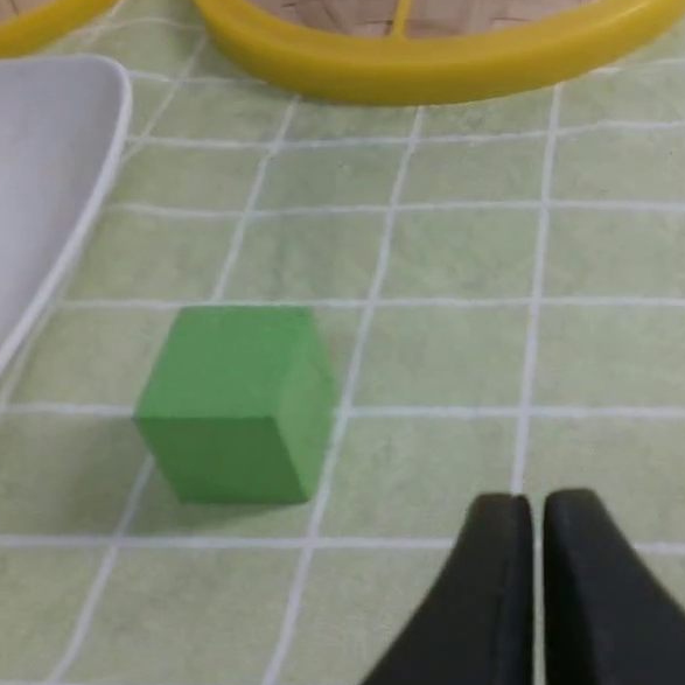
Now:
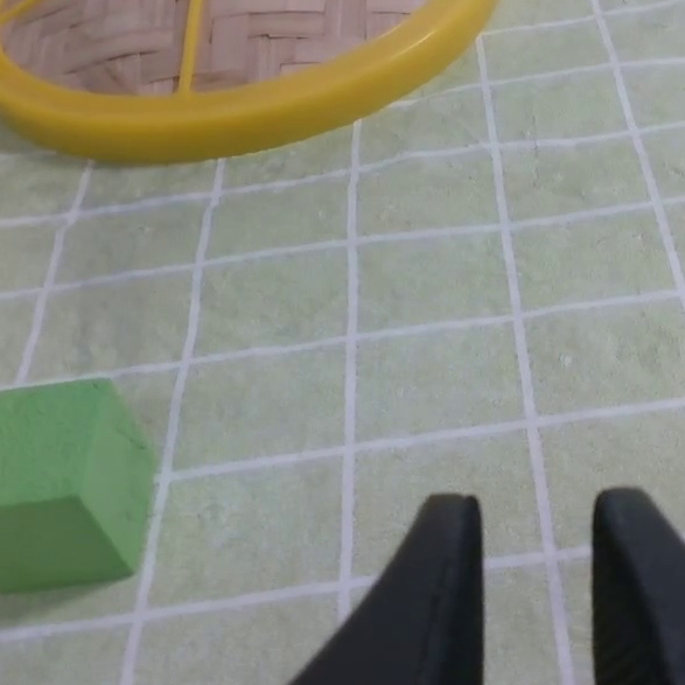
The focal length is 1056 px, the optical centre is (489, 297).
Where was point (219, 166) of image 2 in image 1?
[419, 113]
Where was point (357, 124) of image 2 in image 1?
[559, 86]
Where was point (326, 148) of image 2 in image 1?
[525, 108]
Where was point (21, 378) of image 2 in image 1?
[217, 296]
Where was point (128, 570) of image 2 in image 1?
[304, 496]
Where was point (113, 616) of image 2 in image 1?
[285, 539]
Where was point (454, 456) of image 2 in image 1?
[629, 434]
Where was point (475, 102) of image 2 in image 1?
[681, 77]
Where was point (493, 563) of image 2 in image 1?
[661, 549]
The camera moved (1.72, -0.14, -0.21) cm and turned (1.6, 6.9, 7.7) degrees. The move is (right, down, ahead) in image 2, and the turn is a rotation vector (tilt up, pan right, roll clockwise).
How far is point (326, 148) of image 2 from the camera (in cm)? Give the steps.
Match in image 1: (525, 108)
Lens distortion: small
Without the rotation = (525, 108) rotated by (-1.6, -6.9, -7.7) degrees = (374, 143)
Shift in x = 374 - 326 = 48 px
Pixels from centre = 374 - 489 = -115 px
Depth = (focal length * move right - pixels from centre * move ahead) / shift = (1056 * 1.72 - (-115) * (-0.21)) / 48 = (1816.32 - 24.15) / 48 = 1792.17 / 48 = 37.3 cm
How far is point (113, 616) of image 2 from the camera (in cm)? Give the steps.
Match in image 1: (285, 539)
Lens distortion: small
Without the rotation = (285, 539) rotated by (-1.6, -6.9, -7.7) degrees = (186, 613)
Shift in x = 186 - 113 = 73 px
Pixels from centre = 186 - 489 = -303 px
Depth = (focal length * move right - pixels from centre * move ahead) / shift = (1056 * 1.72 - (-303) * (-0.21)) / 73 = (1816.32 - 63.63) / 73 = 1752.69 / 73 = 24.0 cm
